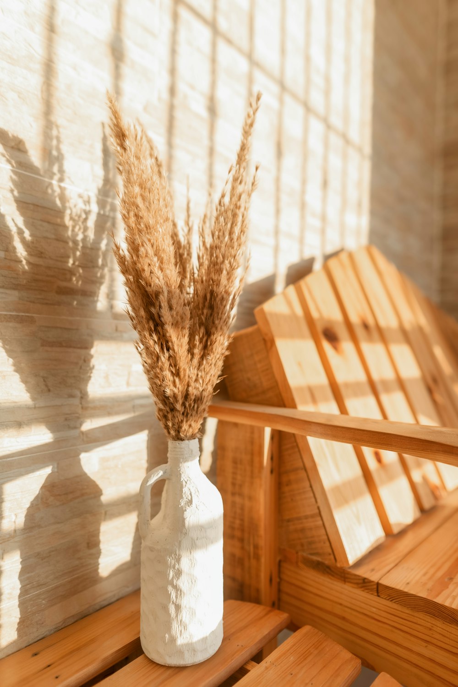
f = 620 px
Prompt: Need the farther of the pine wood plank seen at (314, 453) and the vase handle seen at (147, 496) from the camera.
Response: pine wood plank

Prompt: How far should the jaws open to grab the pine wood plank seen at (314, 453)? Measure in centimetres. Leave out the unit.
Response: 7.2

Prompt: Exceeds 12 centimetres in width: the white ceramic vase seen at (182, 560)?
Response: no

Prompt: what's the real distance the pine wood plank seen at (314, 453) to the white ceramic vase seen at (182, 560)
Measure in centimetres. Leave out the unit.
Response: 26.3

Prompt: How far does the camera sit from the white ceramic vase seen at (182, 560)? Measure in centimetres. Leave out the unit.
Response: 74.5

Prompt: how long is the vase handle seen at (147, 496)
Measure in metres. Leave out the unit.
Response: 0.090

